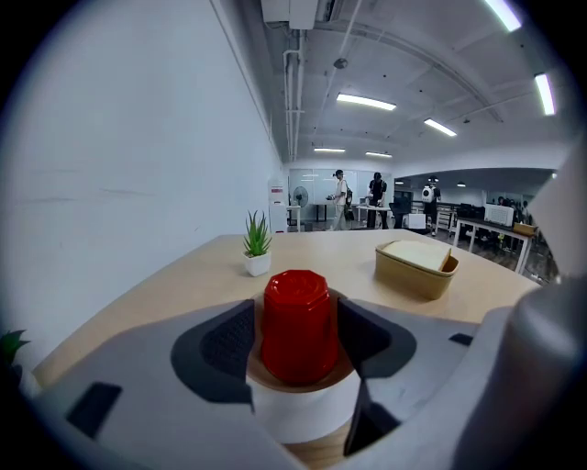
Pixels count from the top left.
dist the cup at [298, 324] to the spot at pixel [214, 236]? around 28.5 inches
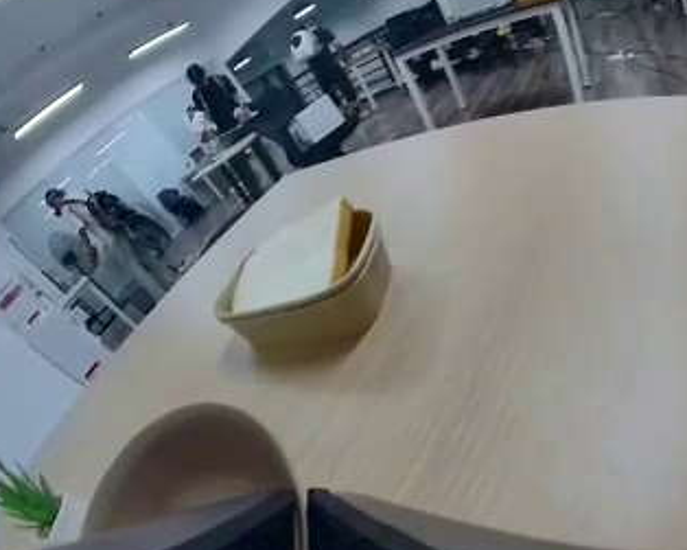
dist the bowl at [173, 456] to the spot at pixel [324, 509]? around 3.3 inches
